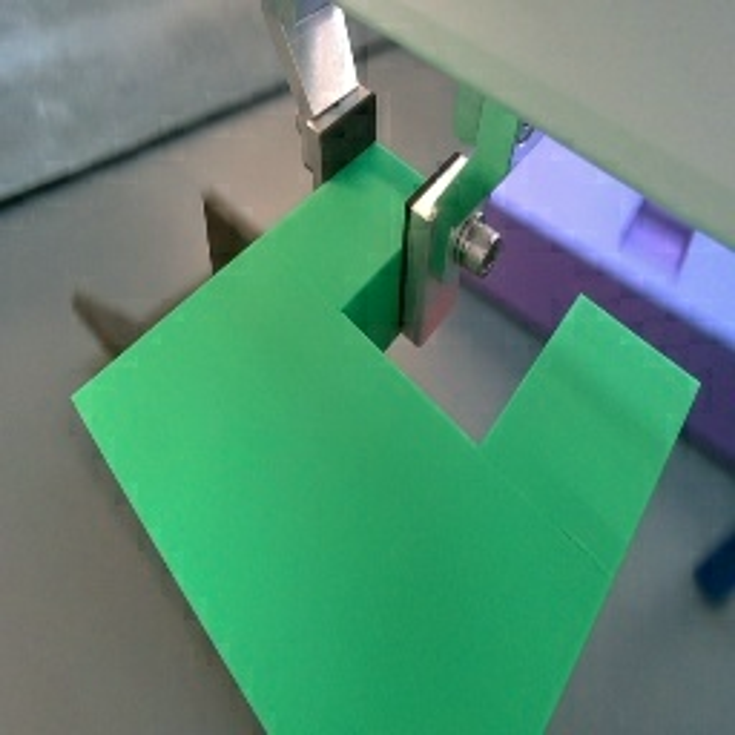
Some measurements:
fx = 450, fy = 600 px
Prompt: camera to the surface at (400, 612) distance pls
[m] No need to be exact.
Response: 0.08 meters.

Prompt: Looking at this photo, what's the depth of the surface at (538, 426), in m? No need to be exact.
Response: 0.10 meters.

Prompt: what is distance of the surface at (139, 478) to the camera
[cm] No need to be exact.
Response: 10 centimeters.

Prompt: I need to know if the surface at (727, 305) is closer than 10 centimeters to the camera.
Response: No.

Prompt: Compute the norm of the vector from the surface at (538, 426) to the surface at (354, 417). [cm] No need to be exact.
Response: 4 centimeters.

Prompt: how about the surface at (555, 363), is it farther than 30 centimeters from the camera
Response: No.

